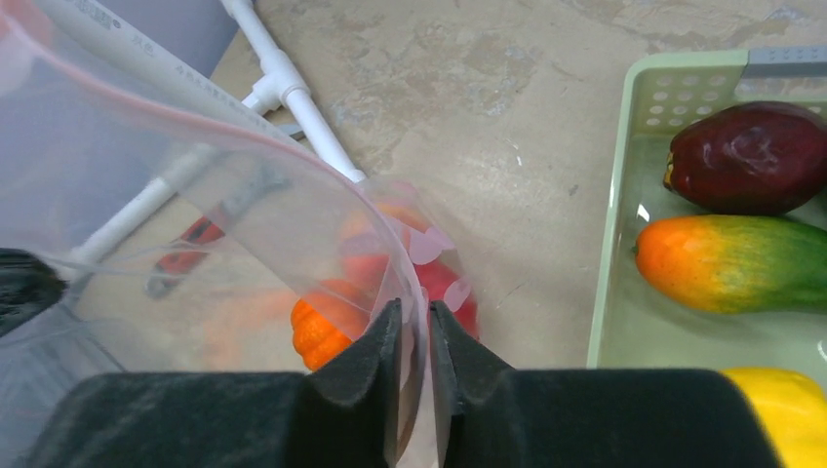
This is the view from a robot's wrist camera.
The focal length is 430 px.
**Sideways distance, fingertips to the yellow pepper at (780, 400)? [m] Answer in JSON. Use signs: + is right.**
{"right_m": 0.183}

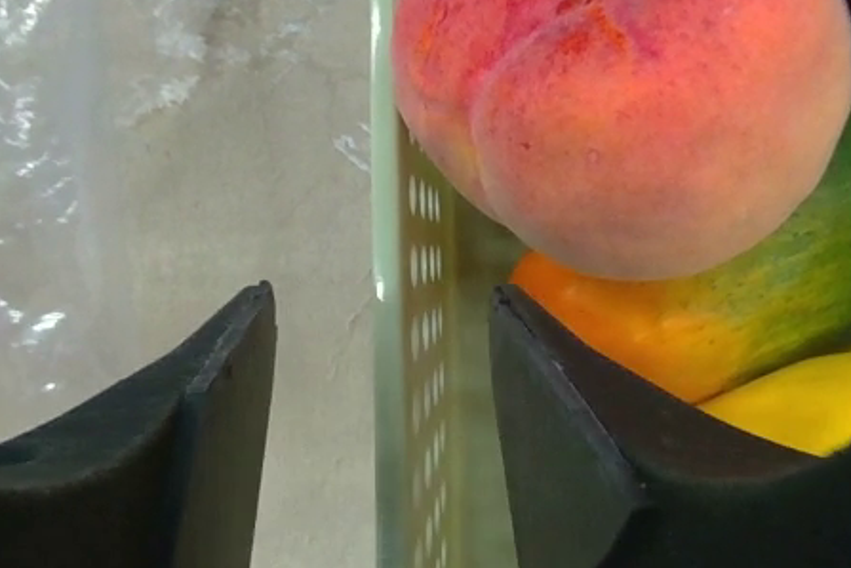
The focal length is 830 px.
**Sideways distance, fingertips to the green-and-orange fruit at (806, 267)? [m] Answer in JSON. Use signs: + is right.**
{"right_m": 0.088}

